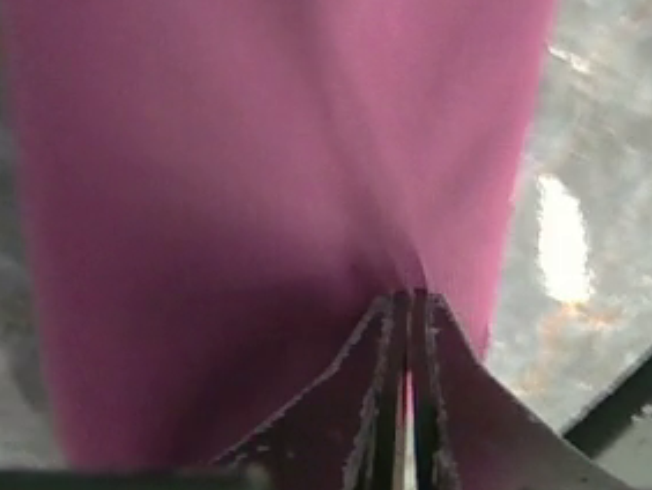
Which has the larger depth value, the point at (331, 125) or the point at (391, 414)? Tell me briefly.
Looks like the point at (331, 125).
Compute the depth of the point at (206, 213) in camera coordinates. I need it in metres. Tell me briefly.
Roughly 0.13 m.
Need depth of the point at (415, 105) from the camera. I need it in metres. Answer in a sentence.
I'd say 0.15 m.
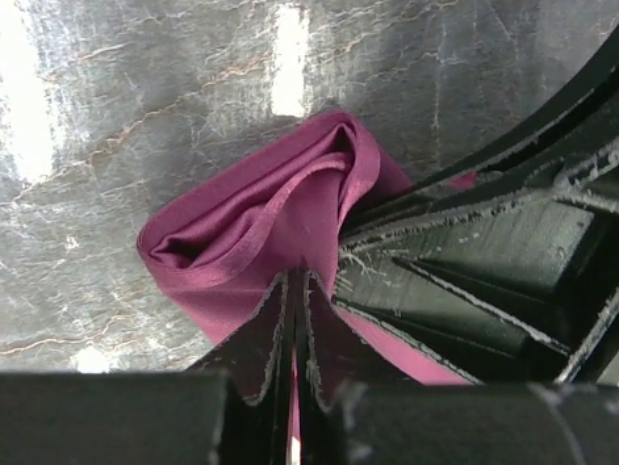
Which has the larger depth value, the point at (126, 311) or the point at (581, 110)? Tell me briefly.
Looks like the point at (126, 311).
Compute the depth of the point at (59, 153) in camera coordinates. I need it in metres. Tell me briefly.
Roughly 0.14 m.
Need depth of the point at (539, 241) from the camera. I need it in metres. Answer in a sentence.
I'd say 0.12 m.
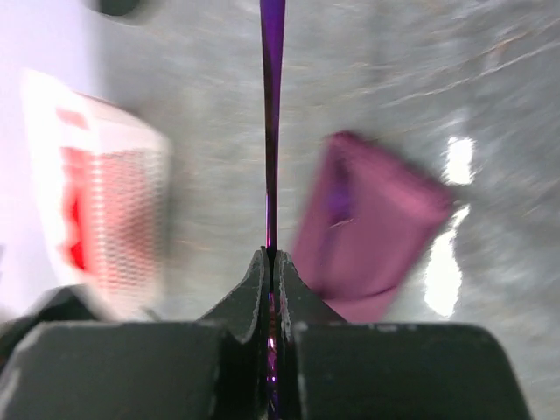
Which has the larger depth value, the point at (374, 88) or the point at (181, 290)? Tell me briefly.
Looks like the point at (181, 290).
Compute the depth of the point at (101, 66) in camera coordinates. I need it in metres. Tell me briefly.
Roughly 0.58 m.
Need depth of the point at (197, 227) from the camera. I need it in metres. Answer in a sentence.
I'd say 0.43 m.
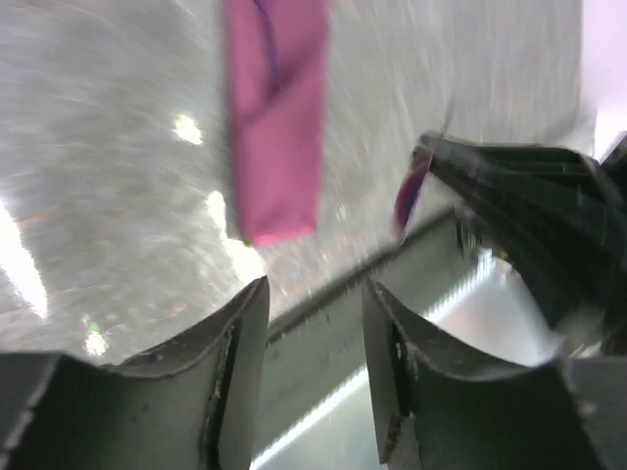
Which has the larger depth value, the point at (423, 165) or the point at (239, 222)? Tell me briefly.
Looks like the point at (239, 222).
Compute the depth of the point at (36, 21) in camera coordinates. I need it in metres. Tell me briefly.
Roughly 0.24 m.
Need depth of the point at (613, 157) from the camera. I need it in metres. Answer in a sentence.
I'd say 0.18 m.
